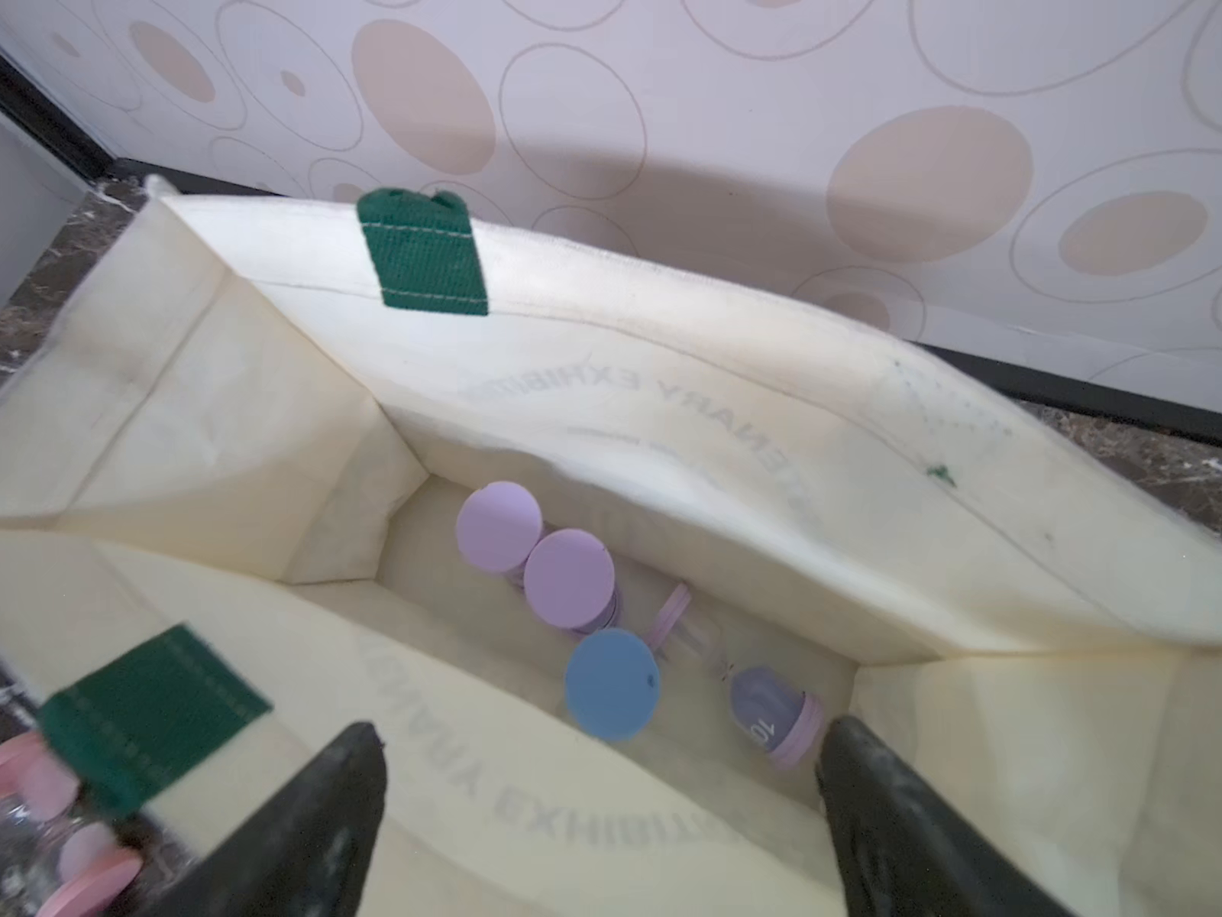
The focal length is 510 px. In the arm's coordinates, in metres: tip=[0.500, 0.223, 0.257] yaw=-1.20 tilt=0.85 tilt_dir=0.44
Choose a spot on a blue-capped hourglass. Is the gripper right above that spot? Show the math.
Blue-capped hourglass: pixel (612, 694)
Spot straight below the gripper: (630, 709)
Offset right in the picture ≈ -0.007 m
Offset up in the picture ≈ 0.006 m
Picture right, in the arm's axes = (cos(yaw), sin(yaw)) = (cos(-1.20), sin(-1.20)) = (0.362, -0.932)
Picture up, in the arm's axes = (-sin(yaw), cos(yaw)) = (0.932, 0.362)
Move = offset right * picture right + offset up * picture up = -0.007 * (0.362, -0.932) + 0.006 * (0.932, 0.362) = (0.003, 0.009) m
Target = tip + move = (0.500, 0.223) + (0.003, 0.009) = (0.503, 0.232) m
Length of the move = sqrt(0.003^2 + 0.009^2) = 0.009 m
Lined up (within 0.02 m)? 0.009 < 0.02, so yes
